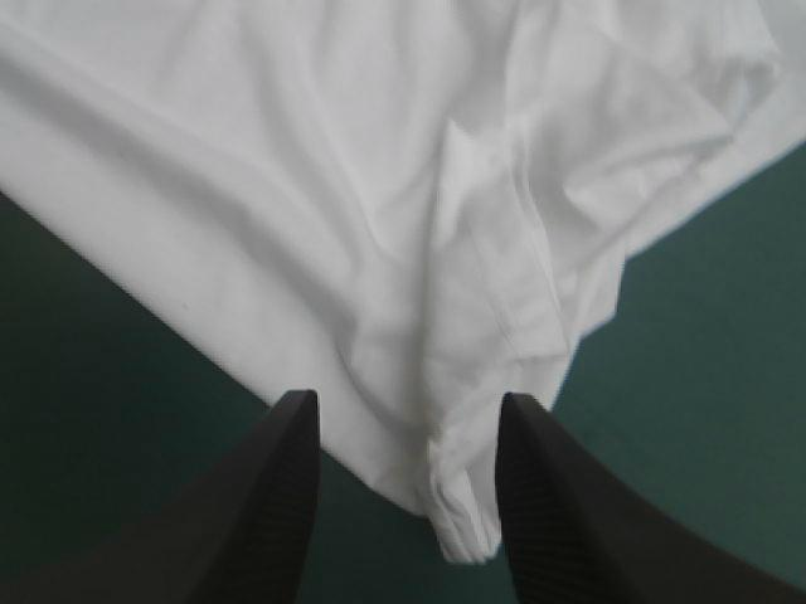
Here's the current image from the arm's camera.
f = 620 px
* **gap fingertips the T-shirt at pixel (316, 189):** 17.5 cm
